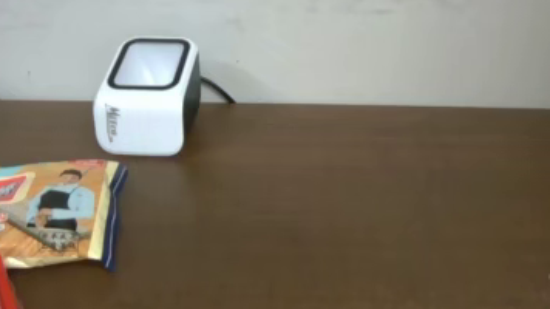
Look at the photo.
Range to the spot at pixel <458, 271>? Tell me briefly. -> Somewhere near 35.9 cm.
If you measured straight from the spot at pixel <255, 108> to the spot at pixel <458, 271> with a ruler, what would you get? Tell me briefly. -> Around 33.5 cm, point to point.
What is the depth value of the spot at pixel <255, 108>? Tell me briefly. -> Somewhere near 62.0 cm.
How far away from the viewer does the spot at pixel <297, 0> sit? Tell me briefly. -> About 57.5 cm.
